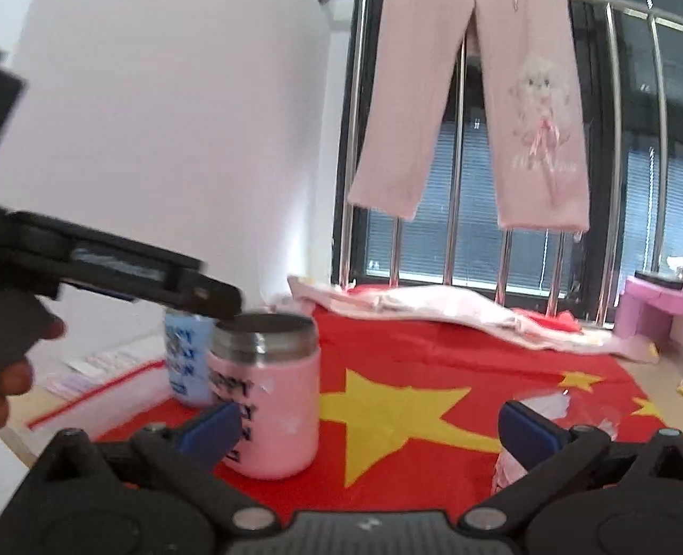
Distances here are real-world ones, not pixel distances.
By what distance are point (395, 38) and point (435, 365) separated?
2.486ft

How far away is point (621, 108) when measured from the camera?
2.398 feet

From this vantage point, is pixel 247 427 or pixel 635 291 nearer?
pixel 247 427

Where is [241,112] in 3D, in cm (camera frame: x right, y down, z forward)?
(-20.8, -33.6, 73.7)

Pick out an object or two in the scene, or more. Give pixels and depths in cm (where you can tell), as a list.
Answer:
- blue cup (187, 364): 34.1 cm
- cloth (423, 378): 48.7 cm
- clear plastic cup (589, 409)
- pink cup (267, 394): 23.5 cm

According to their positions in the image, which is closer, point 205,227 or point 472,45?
point 205,227

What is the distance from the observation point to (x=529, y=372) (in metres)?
0.51

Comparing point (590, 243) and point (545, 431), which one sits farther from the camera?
point (590, 243)

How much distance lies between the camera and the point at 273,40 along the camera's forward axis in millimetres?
786

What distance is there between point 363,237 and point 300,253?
0.595ft

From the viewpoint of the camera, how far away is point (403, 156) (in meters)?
0.84

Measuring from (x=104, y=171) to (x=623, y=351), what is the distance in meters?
0.92

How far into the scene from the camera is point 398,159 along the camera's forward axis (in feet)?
2.77

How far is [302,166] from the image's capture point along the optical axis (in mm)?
1037

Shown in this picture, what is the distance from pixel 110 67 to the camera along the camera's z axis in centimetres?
41.7

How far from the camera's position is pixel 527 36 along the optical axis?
0.73m

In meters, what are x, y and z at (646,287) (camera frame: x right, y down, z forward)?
(0.640, 0.010, 0.651)

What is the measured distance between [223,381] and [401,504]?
148 millimetres
